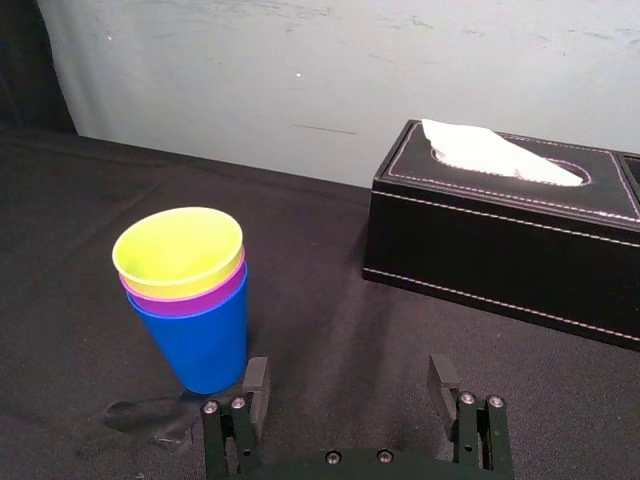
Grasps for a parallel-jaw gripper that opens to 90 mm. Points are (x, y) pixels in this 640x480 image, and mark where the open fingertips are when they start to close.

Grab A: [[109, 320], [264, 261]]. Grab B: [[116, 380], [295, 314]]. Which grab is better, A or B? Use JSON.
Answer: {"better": "A", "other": "slips"}

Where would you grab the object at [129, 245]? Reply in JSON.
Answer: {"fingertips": [[107, 303], [262, 262]]}

